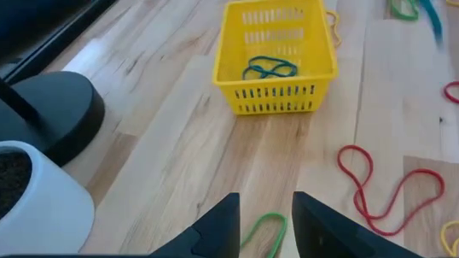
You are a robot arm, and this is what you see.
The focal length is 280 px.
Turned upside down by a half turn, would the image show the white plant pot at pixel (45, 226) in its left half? no
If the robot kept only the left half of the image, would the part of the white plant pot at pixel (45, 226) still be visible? yes
